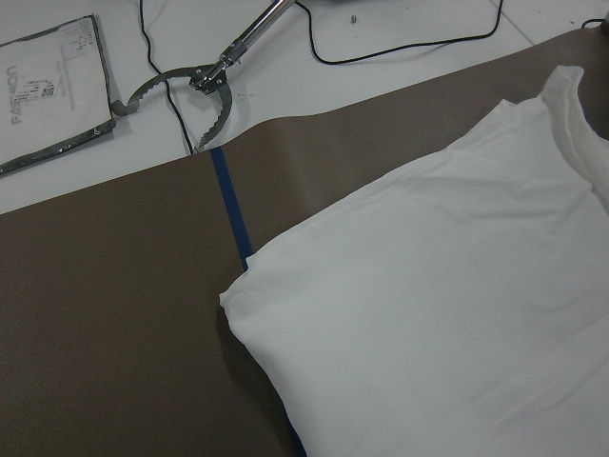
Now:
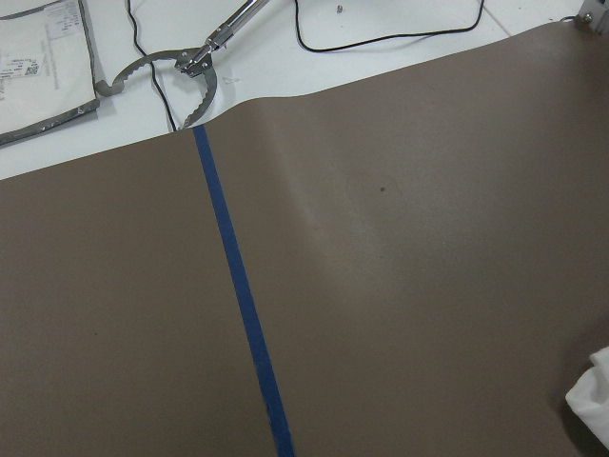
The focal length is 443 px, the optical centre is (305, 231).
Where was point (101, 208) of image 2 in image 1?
[120, 235]
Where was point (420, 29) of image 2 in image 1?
[435, 37]
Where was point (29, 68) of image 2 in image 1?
[45, 89]
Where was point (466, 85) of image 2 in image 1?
[489, 98]
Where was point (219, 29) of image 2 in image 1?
[232, 44]
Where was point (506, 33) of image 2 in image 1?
[527, 40]
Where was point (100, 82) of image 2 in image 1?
[115, 102]
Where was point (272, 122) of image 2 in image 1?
[290, 143]
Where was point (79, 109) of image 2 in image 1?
[95, 130]
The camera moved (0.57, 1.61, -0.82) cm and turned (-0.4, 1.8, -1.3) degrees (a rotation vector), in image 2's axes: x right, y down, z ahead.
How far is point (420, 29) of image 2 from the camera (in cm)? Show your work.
Same point in image 1: (435, 37)
Lens distortion: small
Without the rotation = (435, 37) rotated by (0.4, -1.8, 1.3) degrees = (425, 38)
Parallax in y = 38 - 29 = 9 px, too small to triangulate
Depth ≈ 59.2 cm
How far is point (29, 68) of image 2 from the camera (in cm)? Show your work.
Same point in image 1: (45, 89)
Lens distortion: small
Without the rotation = (45, 89) rotated by (0.4, -1.8, 1.3) degrees = (29, 77)
Parallax in y = 77 - 68 = 9 px, too small to triangulate
Depth ≈ 58.9 cm
